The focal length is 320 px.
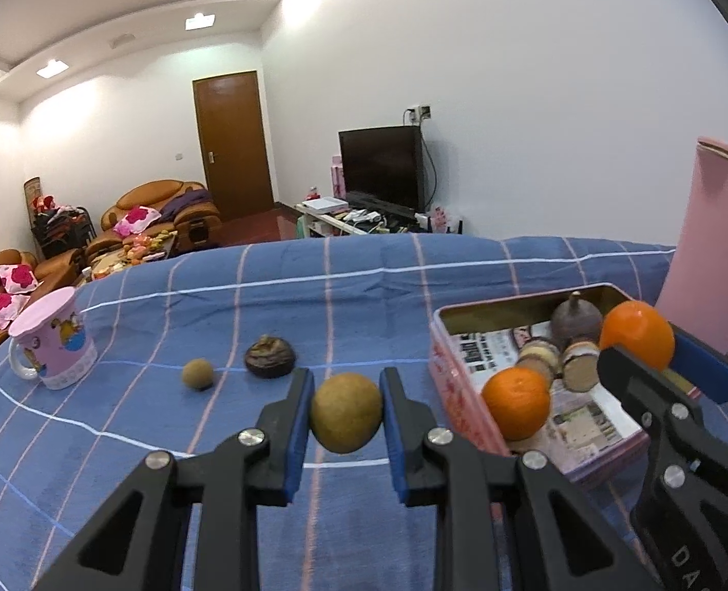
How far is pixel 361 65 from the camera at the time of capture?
170.3 centimetres

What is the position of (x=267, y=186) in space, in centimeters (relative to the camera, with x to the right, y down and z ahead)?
(-133.8, -153.4, 409.8)

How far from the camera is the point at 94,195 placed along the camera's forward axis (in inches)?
108.11

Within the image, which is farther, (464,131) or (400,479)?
(464,131)

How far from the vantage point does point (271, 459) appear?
0.233 ft

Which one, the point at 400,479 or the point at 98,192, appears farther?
the point at 98,192

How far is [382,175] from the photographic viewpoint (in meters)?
1.67

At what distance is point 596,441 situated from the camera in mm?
149

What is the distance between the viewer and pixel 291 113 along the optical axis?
295.6 centimetres

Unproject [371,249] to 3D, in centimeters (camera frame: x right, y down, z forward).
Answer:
(0.7, -4.4, 30.2)

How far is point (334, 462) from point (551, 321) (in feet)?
0.66

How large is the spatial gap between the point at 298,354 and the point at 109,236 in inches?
134.85

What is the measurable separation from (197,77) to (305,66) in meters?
1.86

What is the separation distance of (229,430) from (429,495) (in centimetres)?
17.0

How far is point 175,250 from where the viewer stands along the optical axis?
1.95m

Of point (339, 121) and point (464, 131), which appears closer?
point (464, 131)

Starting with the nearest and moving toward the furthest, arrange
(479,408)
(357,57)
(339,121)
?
(479,408) < (357,57) < (339,121)

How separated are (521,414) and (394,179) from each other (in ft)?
5.26

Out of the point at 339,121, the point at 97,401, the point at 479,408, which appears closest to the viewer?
the point at 479,408

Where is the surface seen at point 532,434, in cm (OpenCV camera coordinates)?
(10.3, 8.3, 15.8)

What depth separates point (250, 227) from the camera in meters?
3.68

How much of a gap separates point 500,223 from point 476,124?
46.0cm

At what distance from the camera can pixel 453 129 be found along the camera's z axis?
1322 mm
